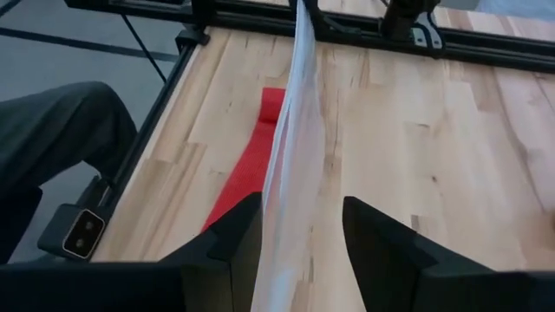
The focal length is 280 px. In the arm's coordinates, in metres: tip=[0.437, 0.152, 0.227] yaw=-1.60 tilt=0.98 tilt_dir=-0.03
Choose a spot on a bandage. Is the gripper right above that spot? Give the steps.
Bandage: pixel (251, 165)
Spot straight below the gripper: (288, 301)
Offset right in the picture: about -0.048 m
Offset up in the picture: about 0.163 m
Picture right, in the arm's axes = (cos(yaw), sin(yaw)) = (cos(-1.60), sin(-1.60)) = (-0.029, -1.000)
Picture up, in the arm's axes = (-sin(yaw), cos(yaw)) = (1.000, -0.029)
Move = offset right * picture right + offset up * picture up = -0.048 * (-0.029, -1.000) + 0.163 * (1.000, -0.029) = (0.164, 0.043) m
Goal = tip + move = (0.437, 0.152) + (0.164, 0.043) = (0.601, 0.195) m
Distance to move = sqrt(0.164^2 + 0.043^2) = 0.170 m
Lined up (within 0.02 m)? 0.170 >= 0.02, so no
